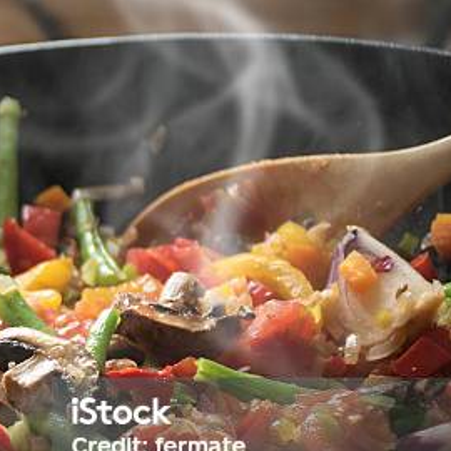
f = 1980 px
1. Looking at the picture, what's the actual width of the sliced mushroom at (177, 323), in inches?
1 in
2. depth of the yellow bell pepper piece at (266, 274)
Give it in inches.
26 in
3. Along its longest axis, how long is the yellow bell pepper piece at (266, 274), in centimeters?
3 cm
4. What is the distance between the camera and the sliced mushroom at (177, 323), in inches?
24 in
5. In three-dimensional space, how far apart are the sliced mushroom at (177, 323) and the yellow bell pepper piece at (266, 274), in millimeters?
65 mm
